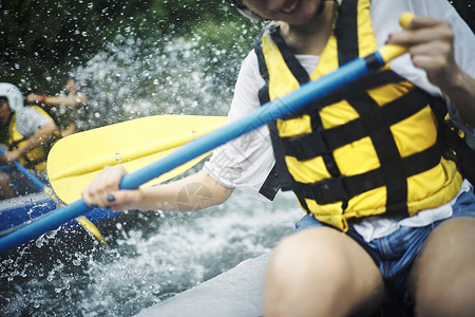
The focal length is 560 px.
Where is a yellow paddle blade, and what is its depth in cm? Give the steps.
Position in the image: (122, 149)
Endpoints: (46, 170), (224, 119)
Size in pixels = sqrt((224 - 46)**2 + (170 - 119)**2) = 185 px
True size ~ 43.0 cm
Depth = focal length * true size / size in pixels = 560 * 43.0 / 185 = 130.2 cm
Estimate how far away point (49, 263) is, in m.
1.469
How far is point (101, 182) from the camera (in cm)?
66.5
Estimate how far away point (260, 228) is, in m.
1.650
